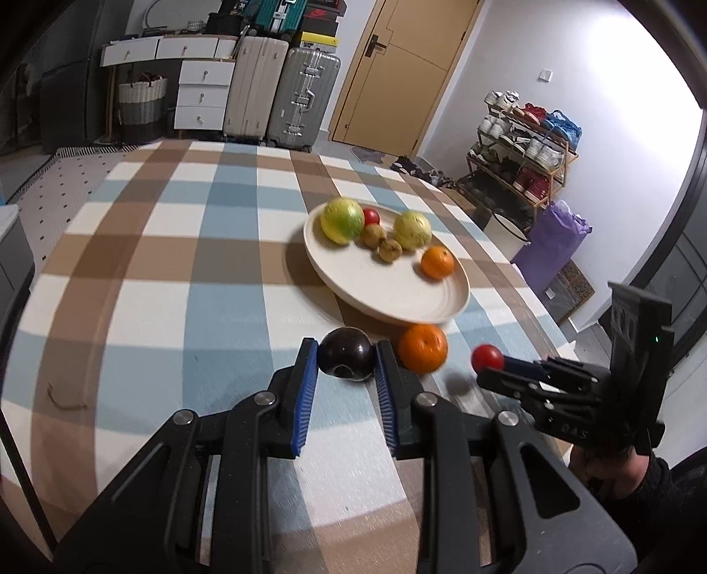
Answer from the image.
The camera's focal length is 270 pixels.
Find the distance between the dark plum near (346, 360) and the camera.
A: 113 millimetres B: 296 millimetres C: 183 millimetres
A
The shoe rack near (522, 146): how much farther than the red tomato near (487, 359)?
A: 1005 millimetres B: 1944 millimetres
A
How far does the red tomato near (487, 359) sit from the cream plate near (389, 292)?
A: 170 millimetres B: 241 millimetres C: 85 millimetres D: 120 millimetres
D
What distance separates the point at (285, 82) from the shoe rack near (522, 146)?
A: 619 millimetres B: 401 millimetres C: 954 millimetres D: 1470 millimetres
D
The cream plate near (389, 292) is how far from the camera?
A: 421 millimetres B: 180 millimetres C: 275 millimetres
C
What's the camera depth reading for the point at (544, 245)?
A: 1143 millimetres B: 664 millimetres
A
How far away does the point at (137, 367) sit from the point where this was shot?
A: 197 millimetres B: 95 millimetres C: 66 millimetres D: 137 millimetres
D
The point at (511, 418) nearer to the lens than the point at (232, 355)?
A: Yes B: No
A
